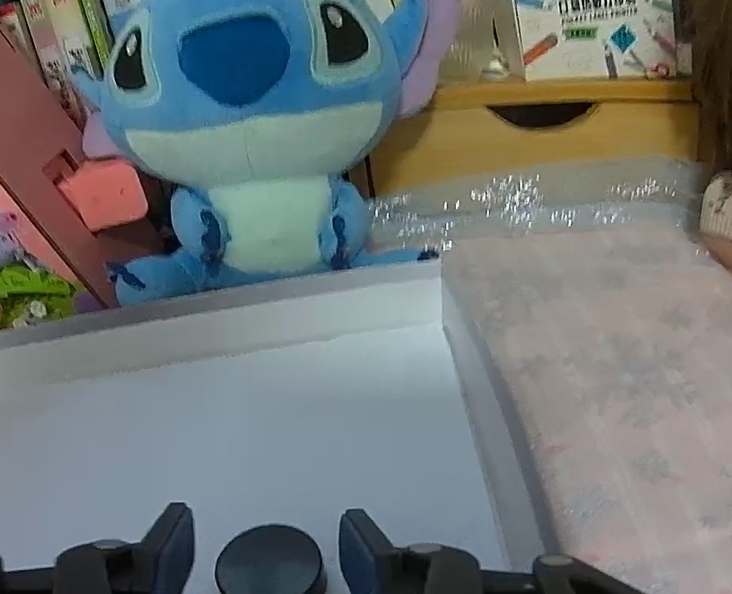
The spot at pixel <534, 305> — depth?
~11.5 inches
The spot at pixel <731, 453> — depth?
~7.7 inches
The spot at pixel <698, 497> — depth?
~7.1 inches
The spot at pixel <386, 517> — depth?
~7.5 inches
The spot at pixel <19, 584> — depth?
~2.8 inches
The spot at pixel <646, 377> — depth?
~9.4 inches
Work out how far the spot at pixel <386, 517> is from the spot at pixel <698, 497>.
~4.5 inches
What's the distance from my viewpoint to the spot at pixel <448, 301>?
~10.5 inches
